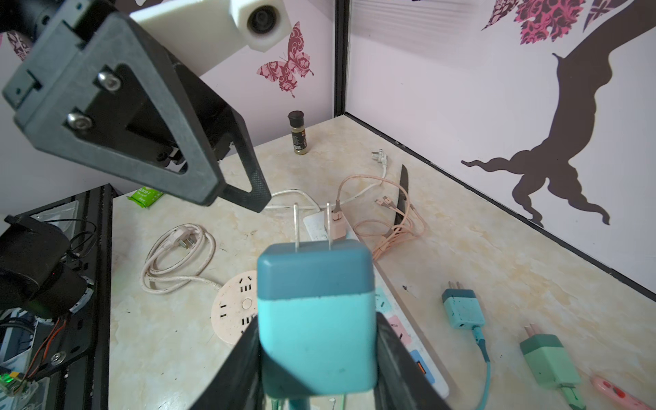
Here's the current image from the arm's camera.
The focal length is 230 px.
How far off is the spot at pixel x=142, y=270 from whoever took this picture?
0.393 m
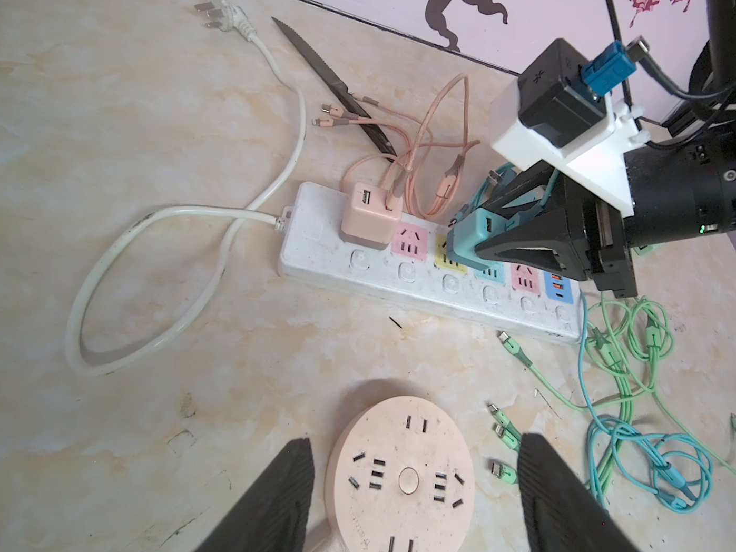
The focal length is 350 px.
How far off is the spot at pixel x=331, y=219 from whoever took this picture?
0.302 m
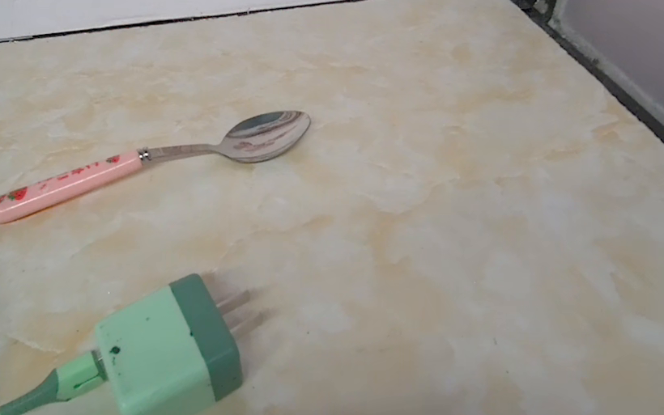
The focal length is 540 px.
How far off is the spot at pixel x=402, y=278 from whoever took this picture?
0.258 m
